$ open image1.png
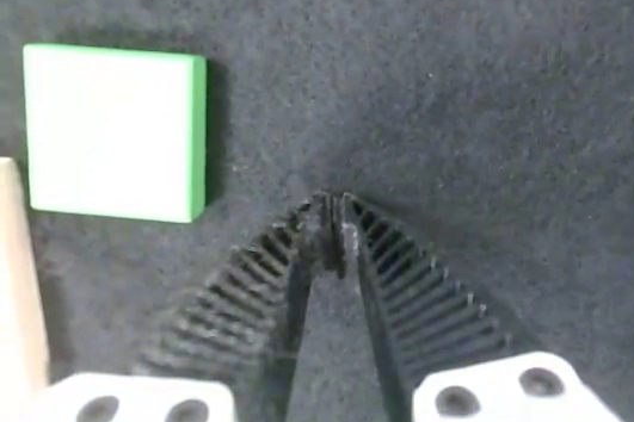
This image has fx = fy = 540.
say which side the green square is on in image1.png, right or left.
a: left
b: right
a: left
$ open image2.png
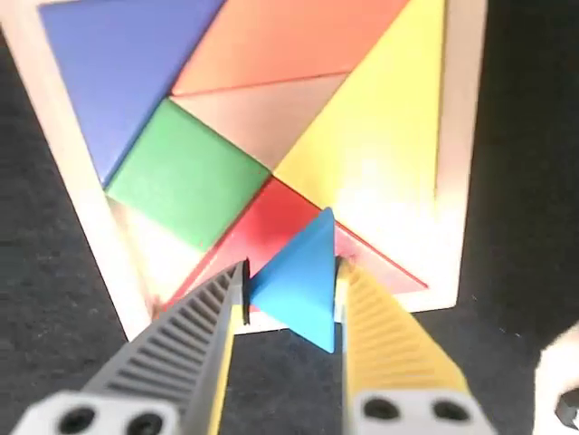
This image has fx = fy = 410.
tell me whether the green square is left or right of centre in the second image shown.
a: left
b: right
a: left
